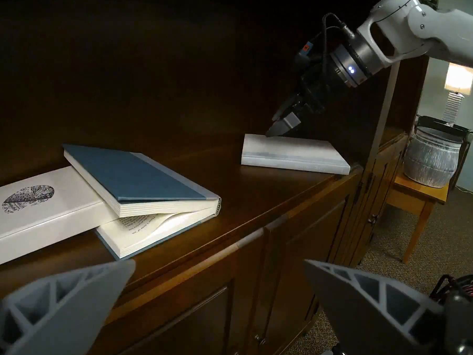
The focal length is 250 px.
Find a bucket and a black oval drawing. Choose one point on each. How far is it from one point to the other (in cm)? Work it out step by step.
Bucket: pixel (432, 154), depth ≈ 117.0 cm
Black oval drawing: pixel (30, 196), depth ≈ 33.1 cm
Difference across the image ≈ 138.0 cm
Depth difference = 117.0 - 33.1 = 83.9 cm
Straight-line distance = √(difference across the image² + depth difference²) = √(138.0² + 83.9²) = 161.5 cm
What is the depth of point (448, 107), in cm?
200.4
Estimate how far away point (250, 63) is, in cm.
64.0
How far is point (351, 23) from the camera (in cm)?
56.3
